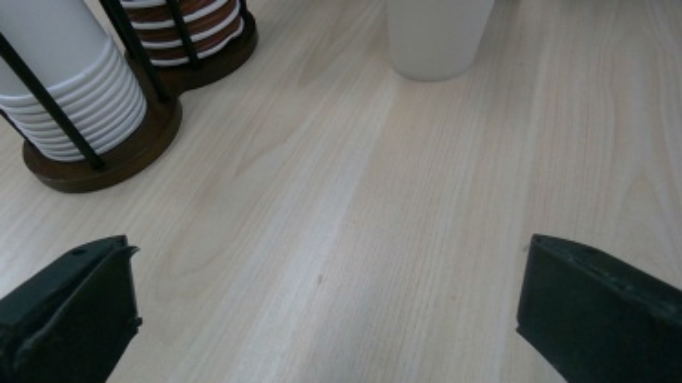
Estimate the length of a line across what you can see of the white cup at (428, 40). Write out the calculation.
Real span ~ 5.2 cm
Opposite edges: (389, 40), (478, 40)
Span in the image = 478 - 389 = 89 px
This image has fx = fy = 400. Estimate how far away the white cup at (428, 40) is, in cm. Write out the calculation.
Distance from the camera = focal length * real span / span in the image = 400 * 5.2 / 89 = 23.4 cm
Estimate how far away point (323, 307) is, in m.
0.17
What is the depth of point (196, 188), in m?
0.23
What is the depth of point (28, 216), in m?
0.24
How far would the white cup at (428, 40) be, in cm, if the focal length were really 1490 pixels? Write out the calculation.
Distance from the camera = focal length * real span / span in the image = 1490 * 5.2 / 89 = 87.1 cm
